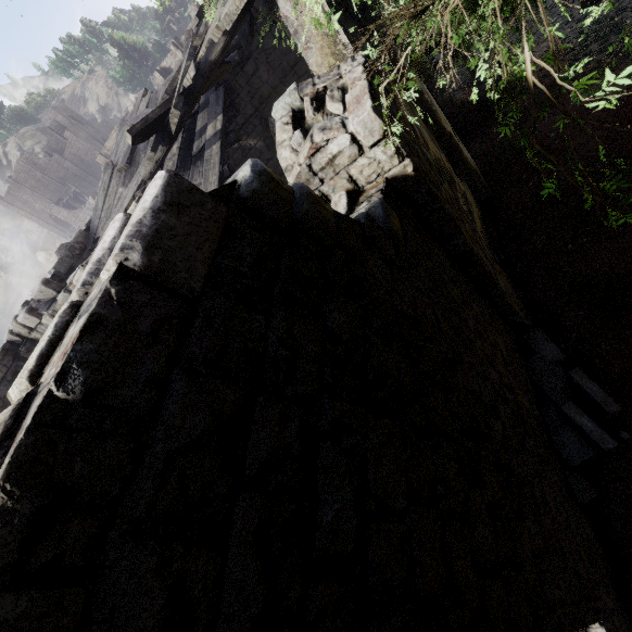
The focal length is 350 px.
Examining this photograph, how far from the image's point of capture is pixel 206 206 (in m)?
1.75

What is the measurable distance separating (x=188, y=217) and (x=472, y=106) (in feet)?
52.2

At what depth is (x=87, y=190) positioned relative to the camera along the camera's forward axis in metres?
63.2

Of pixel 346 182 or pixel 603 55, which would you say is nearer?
pixel 346 182

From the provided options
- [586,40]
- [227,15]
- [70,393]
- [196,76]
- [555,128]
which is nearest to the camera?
[70,393]

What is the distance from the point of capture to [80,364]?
117 centimetres

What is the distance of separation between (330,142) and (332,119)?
0.85 feet

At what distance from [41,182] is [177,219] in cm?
8664

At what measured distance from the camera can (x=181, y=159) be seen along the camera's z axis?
9.82 meters

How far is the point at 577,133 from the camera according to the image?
30.9 feet

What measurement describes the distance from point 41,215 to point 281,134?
87.4 m

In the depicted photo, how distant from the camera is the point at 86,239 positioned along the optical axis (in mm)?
11132

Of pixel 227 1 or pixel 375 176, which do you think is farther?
pixel 227 1

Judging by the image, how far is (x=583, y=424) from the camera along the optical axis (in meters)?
5.37

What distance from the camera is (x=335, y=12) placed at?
5132mm

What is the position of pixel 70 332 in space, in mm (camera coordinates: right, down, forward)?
(-1014, 70, 1456)

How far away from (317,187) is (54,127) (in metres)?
90.4

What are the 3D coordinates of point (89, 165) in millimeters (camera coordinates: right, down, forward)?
(-43000, -28567, 66395)

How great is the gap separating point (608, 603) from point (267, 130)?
15.7 metres

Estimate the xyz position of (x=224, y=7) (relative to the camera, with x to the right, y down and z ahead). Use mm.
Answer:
(-1503, -5067, 5641)

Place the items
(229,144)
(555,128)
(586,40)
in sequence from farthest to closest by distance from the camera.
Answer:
(586,40) > (555,128) > (229,144)

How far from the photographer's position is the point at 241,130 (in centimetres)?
1376

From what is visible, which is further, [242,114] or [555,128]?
[242,114]
